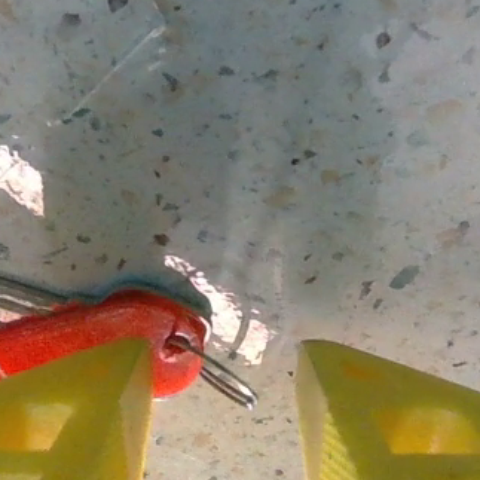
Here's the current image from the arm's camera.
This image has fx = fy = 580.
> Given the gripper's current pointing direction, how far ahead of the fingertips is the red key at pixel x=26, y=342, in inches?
0.2 inches
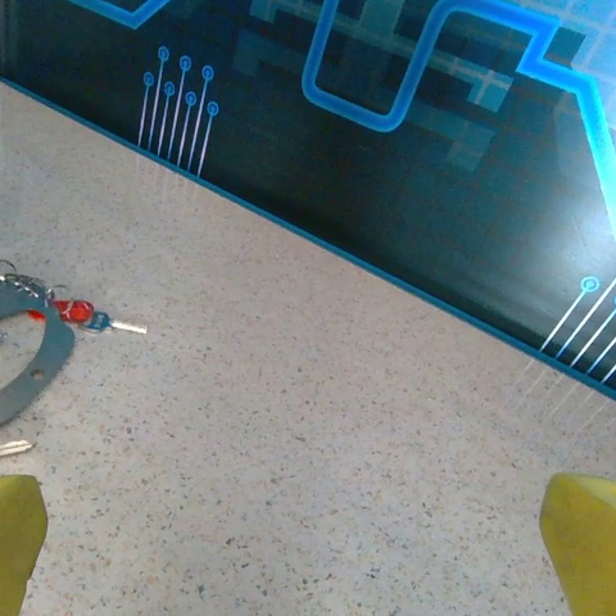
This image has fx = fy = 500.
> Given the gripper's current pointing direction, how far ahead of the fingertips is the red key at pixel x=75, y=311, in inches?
11.4 inches
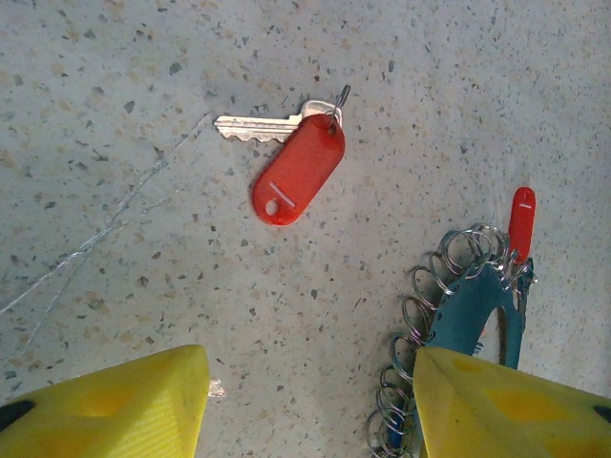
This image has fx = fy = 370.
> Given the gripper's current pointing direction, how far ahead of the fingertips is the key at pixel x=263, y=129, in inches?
2.6 inches
